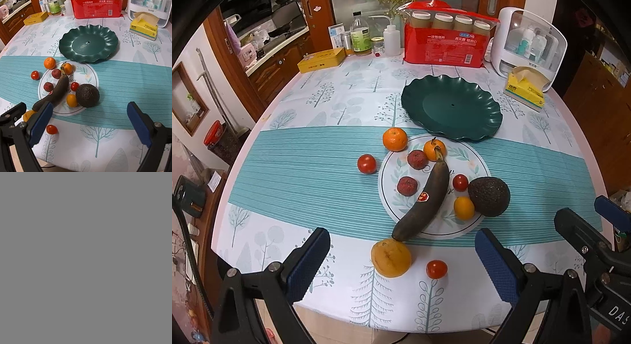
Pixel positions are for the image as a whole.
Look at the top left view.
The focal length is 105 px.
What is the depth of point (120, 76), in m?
0.323
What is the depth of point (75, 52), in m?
0.394
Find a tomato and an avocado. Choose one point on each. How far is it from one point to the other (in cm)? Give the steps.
Tomato: pixel (52, 129), depth: about 22.8 cm
Avocado: pixel (87, 95), depth: about 24.3 cm
Difference across the image: about 12.8 cm
Depth difference = 24.3 - 22.8 = 1.5 cm
Total distance = sqrt(difference across the image^2 + depth difference^2) = sqrt(12.8^2 + 1.5^2) = 12.9 cm
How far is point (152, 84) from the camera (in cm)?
29.4
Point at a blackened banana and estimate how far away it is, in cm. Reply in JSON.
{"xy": [55, 94], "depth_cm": 27.3}
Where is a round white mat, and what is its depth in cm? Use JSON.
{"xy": [87, 74], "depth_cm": 33.9}
